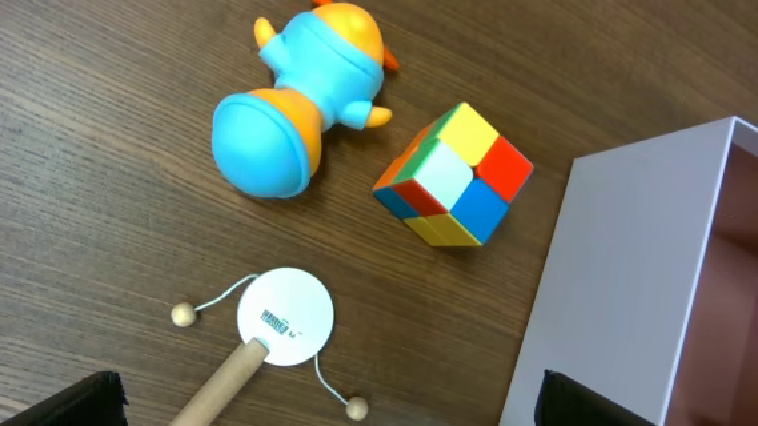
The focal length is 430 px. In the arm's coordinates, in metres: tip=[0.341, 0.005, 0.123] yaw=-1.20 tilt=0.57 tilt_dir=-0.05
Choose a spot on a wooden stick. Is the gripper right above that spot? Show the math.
Wooden stick: pixel (244, 361)
Where the gripper would land: (265, 322)
Offset right in the picture ≈ -0.010 m
Offset up in the picture ≈ -0.018 m
Picture right, in the arm's axes = (cos(yaw), sin(yaw)) = (cos(-1.20), sin(-1.20)) = (0.362, -0.932)
Picture up, in the arm's axes = (-sin(yaw), cos(yaw)) = (0.932, 0.362)
Move = offset right * picture right + offset up * picture up = -0.010 * (0.362, -0.932) + (-0.018) * (0.932, 0.362) = (-0.020, 0.003) m
Target = tip + move = (0.341, 0.005) + (-0.020, 0.003) = (0.321, 0.008) m
Distance to move = sqrt((-0.020)^2 + 0.003^2) = 0.02022 m
Lined up (within 0.02 m)? 0.02022 >= 0.02, so no
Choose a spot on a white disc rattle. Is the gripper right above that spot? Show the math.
White disc rattle: pixel (285, 310)
Where the gripper would land: (265, 322)
Offset right in the picture ≈ 0.011 m
Offset up in the picture ≈ 0.005 m
Picture right, in the arm's axes = (cos(yaw), sin(yaw)) = (cos(-1.20), sin(-1.20)) = (0.362, -0.932)
Picture up, in the arm's axes = (-sin(yaw), cos(yaw)) = (0.932, 0.362)
Move = offset right * picture right + offset up * picture up = 0.011 * (0.362, -0.932) + 0.005 * (0.932, 0.362) = (0.009, -0.008) m
Target = tip + move = (0.341, 0.005) + (0.009, -0.008) = (0.350, -0.003) m
Distance to move = sqrt(0.009^2 + (-0.008)^2) = 0.012 m
Lined up (within 0.02 m)? 0.012 < 0.02, so yes
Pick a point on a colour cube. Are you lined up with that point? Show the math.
Colour cube: pixel (448, 187)
Where the gripper would land: (265, 322)
Offset right in the picture ≈ 0.079 m
Offset up in the picture ≈ 0.066 m
Picture right, in the arm's axes = (cos(yaw), sin(yaw)) = (cos(-1.20), sin(-1.20)) = (0.362, -0.932)
Picture up, in the arm's axes = (-sin(yaw), cos(yaw)) = (0.932, 0.362)
Move = offset right * picture right + offset up * picture up = 0.079 * (0.362, -0.932) + 0.066 * (0.932, 0.362) = (0.090, -0.050) m
Target = tip + move = (0.341, 0.005) + (0.090, -0.050) = (0.431, -0.045) m
Distance to move = sqrt(0.090^2 + (-0.050)^2) = 0.103 m
Lined up (within 0.02 m)? 0.103 >= 0.02, so no
